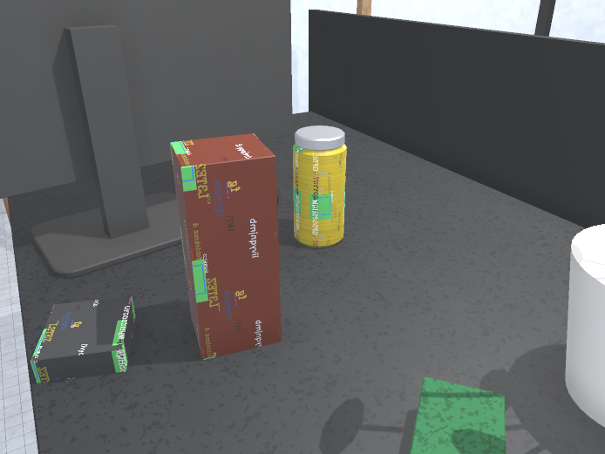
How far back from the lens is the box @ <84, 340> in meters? 0.483 meters
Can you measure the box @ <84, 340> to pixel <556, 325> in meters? 0.478 meters
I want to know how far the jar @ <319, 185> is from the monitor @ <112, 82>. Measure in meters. 0.284 meters
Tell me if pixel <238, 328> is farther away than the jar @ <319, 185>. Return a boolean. false
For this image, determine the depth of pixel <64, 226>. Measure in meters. 0.734 meters
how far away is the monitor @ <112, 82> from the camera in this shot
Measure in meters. 0.624 meters
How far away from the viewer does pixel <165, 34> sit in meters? 0.667 meters
